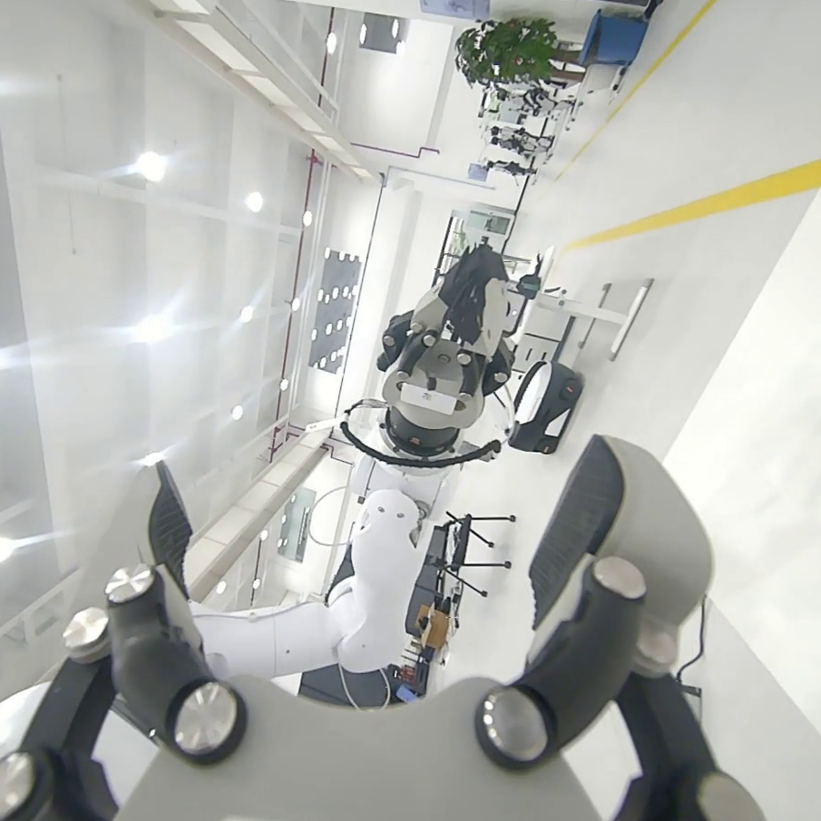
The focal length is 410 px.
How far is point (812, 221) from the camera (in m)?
0.438
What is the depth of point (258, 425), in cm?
893.8
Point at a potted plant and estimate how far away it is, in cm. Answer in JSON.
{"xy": [496, 54], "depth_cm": 438.6}
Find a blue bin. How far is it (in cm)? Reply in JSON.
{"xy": [613, 41], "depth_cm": 376.6}
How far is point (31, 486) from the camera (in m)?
4.970
